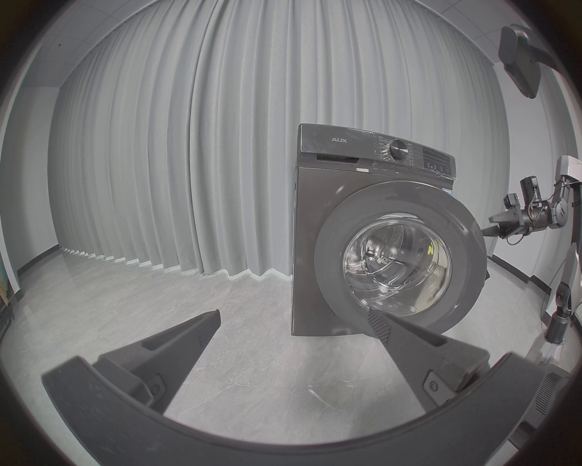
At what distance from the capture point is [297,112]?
799 millimetres

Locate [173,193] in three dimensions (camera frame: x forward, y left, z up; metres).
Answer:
(0.894, 0.785, 0.265)

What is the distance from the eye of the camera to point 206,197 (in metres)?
0.945

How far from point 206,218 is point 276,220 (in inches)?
18.58

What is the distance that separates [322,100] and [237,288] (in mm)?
1270

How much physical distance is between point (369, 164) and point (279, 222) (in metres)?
0.691

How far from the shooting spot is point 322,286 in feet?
1.657

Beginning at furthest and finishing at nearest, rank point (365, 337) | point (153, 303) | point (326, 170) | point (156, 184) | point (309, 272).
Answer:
point (156, 184) > point (153, 303) > point (365, 337) > point (309, 272) > point (326, 170)

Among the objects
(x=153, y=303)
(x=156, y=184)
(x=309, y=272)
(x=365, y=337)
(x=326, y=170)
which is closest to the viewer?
(x=326, y=170)

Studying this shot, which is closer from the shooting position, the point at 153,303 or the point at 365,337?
the point at 365,337

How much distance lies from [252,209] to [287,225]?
0.239 m

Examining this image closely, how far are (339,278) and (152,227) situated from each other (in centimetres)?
135.4

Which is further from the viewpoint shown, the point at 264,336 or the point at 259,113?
the point at 259,113

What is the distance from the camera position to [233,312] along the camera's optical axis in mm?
784

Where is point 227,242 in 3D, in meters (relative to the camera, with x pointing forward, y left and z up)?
(1.026, 0.426, -0.069)

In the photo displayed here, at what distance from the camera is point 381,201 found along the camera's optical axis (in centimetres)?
41.0

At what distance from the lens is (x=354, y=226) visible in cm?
44.7

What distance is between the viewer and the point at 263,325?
72.1 cm

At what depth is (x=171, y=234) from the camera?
102.5 centimetres

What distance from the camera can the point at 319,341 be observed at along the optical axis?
0.634 meters

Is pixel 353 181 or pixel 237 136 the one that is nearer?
pixel 353 181

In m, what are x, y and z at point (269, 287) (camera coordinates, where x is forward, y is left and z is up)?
(1.010, 0.141, -0.365)

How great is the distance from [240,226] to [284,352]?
31.26 inches
